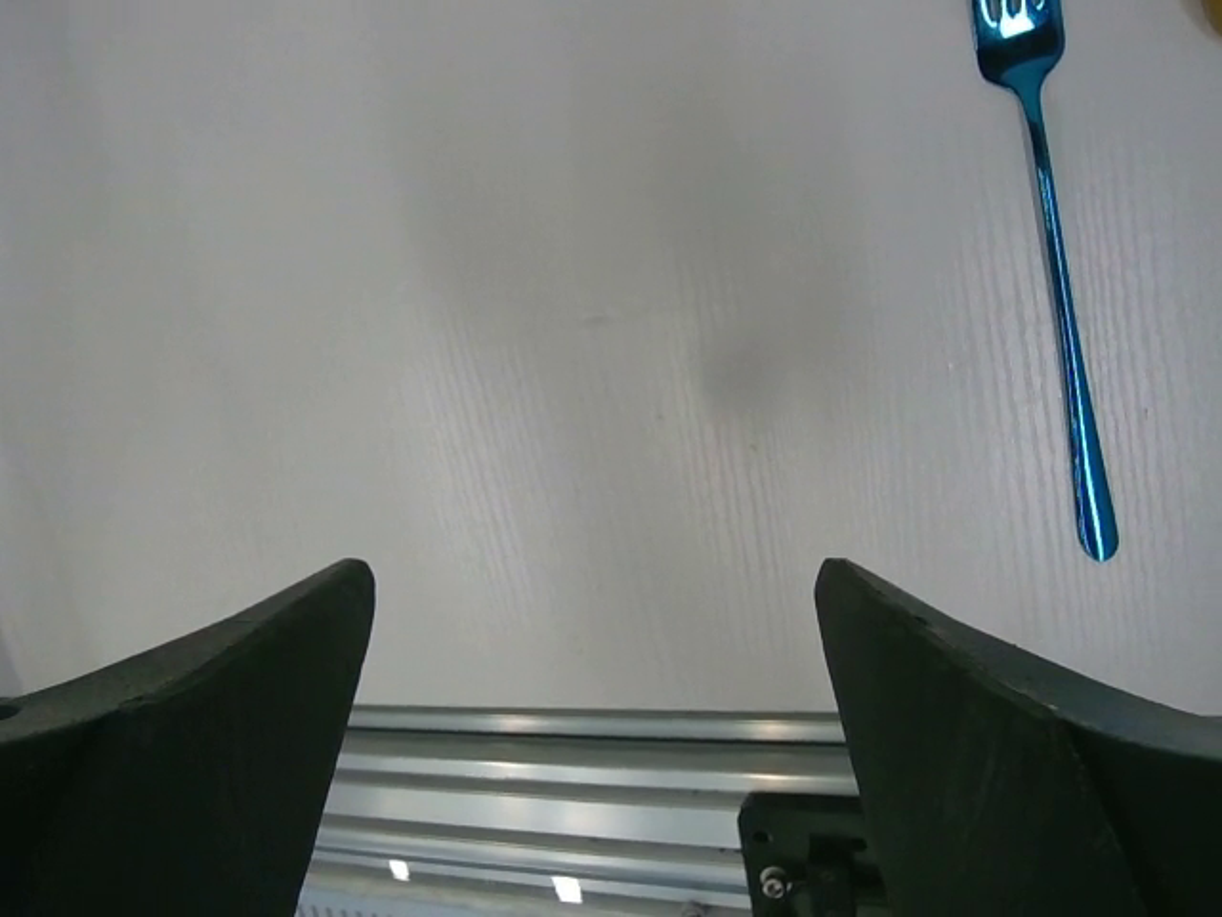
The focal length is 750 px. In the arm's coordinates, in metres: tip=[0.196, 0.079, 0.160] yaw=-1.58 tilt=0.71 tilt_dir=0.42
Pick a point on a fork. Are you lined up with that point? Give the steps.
Fork: at (1020, 33)
Spot straight below the gripper: (730, 432)
Offset right in the image ~ 0.084 m
Offset up in the image ~ 0.132 m
Image right, in the arm's axes = (cos(yaw), sin(yaw)) = (cos(-1.58), sin(-1.58)) = (-0.009, -1.000)
Image up, in the arm's axes = (-sin(yaw), cos(yaw)) = (1.000, -0.009)
Move = offset right * image right + offset up * image up = 0.084 * (-0.009, -1.000) + 0.132 * (1.000, -0.009) = (0.131, -0.085) m
Target = tip + move = (0.196, 0.079) + (0.131, -0.085) = (0.327, -0.006) m
Length of the move = sqrt(0.131**2 + (-0.085)**2) = 0.156 m
Lined up (within 0.02 m)? 0.156 >= 0.02, so no
